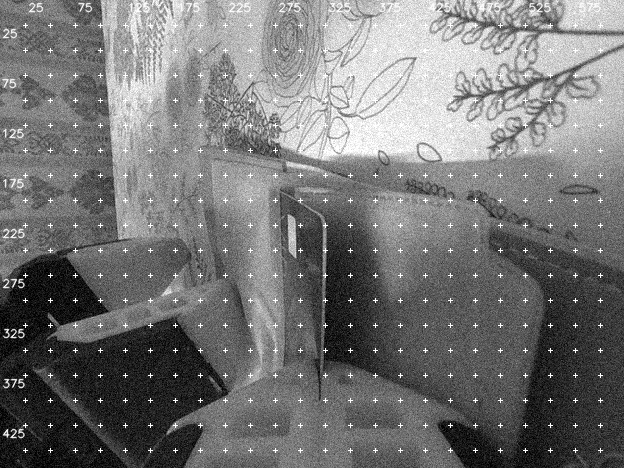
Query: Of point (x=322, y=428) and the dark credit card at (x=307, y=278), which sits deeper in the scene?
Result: The dark credit card at (x=307, y=278)
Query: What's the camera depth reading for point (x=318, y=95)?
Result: 10.9 centimetres
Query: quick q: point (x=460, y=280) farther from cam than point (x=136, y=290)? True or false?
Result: False
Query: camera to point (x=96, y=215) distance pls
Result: 59.4 centimetres
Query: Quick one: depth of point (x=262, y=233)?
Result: 12.7 centimetres
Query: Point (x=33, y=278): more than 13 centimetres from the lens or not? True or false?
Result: True
